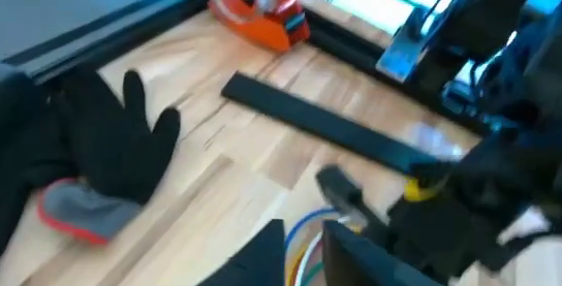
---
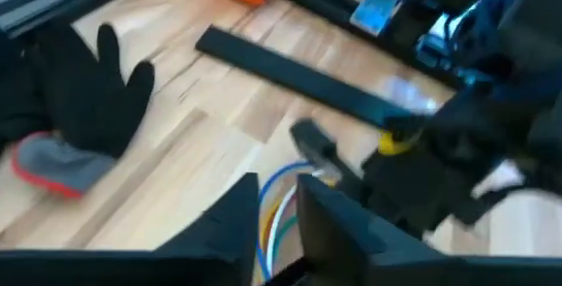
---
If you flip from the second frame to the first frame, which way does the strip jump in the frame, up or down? down
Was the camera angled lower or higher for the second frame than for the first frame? lower
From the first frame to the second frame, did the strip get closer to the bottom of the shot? no
